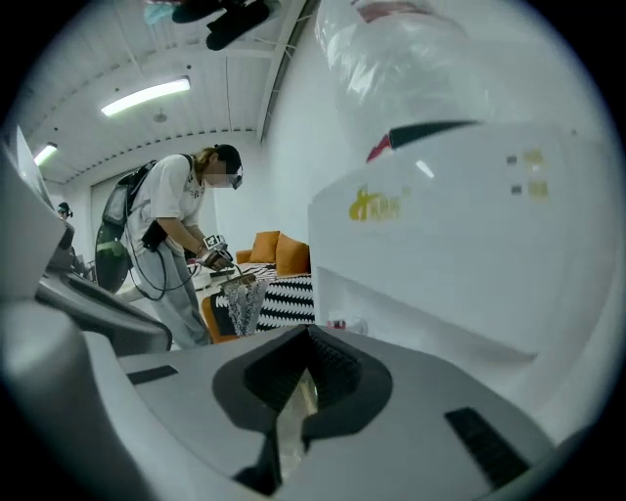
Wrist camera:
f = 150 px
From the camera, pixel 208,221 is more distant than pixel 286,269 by 159 cm.
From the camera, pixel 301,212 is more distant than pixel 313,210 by 99 cm.
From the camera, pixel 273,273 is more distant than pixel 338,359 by 133 cm.
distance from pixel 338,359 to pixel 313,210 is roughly 20 cm
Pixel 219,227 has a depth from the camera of 255 cm.
